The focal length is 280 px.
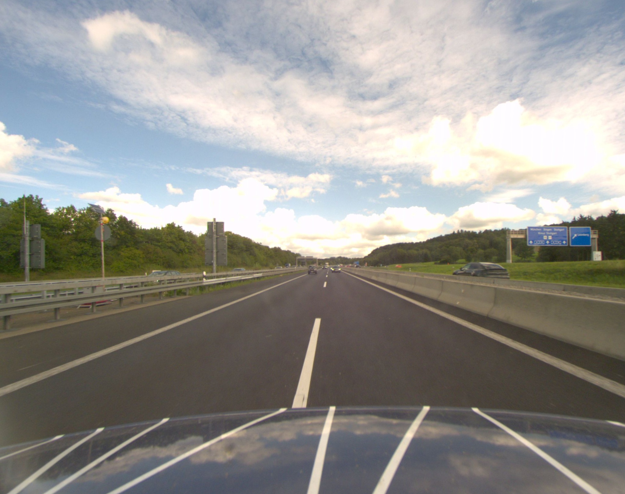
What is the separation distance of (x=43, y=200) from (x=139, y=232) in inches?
578

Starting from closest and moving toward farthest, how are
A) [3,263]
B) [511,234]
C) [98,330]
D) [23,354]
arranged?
[23,354] < [98,330] < [3,263] < [511,234]

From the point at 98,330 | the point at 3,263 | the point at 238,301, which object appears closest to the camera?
the point at 98,330

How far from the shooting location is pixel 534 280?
1319 cm

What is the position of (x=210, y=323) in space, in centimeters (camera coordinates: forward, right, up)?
(855, -306, -235)

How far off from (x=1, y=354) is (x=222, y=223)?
19124 millimetres

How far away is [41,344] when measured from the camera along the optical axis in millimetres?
6981

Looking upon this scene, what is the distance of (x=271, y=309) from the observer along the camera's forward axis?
34.9 ft

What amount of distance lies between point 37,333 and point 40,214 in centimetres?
4955

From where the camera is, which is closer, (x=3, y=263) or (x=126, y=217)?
(x=3, y=263)

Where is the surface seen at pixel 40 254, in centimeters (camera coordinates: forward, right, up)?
(2567, -2308, -79)

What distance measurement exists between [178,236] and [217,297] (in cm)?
6336

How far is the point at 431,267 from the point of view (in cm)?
6725

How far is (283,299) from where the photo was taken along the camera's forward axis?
13.7 metres

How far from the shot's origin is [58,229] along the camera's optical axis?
4612 centimetres

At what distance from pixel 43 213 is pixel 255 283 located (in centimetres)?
3962

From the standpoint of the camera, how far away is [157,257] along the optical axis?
6311cm

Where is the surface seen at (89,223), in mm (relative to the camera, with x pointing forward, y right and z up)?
(50727, -37492, 3762)

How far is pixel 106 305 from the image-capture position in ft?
42.7

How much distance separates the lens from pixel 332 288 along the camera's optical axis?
18.6 metres

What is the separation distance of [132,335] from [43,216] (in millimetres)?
50578

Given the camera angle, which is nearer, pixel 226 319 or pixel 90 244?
pixel 226 319

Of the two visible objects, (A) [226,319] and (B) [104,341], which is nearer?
(B) [104,341]
